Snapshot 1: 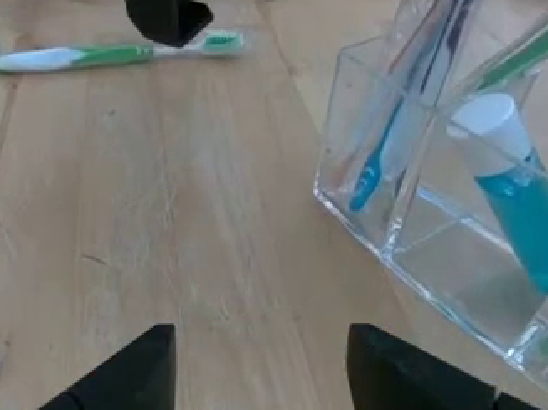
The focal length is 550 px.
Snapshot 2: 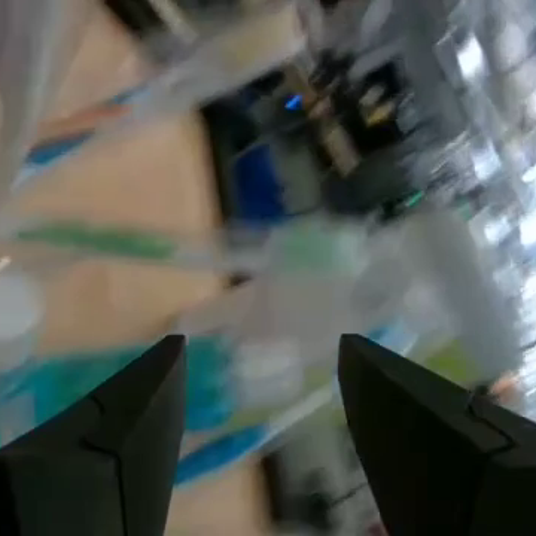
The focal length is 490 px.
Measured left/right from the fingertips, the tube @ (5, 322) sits 0.109 m left.
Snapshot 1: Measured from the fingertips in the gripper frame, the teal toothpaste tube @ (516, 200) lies 0.100 m right, 0.005 m up and 0.093 m forward.
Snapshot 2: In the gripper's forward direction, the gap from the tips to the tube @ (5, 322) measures 0.107 m.
